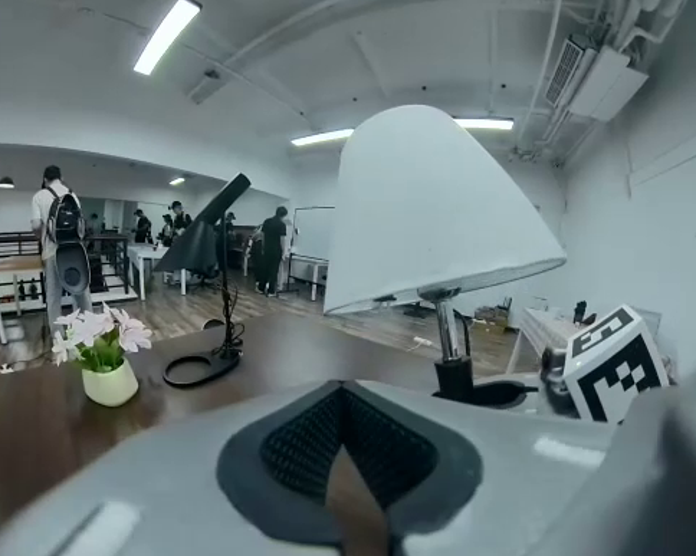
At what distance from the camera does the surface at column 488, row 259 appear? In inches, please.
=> 3.7 inches
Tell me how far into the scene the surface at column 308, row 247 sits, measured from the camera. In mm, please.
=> 3629 millimeters
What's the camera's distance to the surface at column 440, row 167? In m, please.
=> 0.117 meters
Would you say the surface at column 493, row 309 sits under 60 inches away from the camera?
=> no
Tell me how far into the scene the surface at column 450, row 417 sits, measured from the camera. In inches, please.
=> 2.5 inches
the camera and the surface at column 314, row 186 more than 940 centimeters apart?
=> no
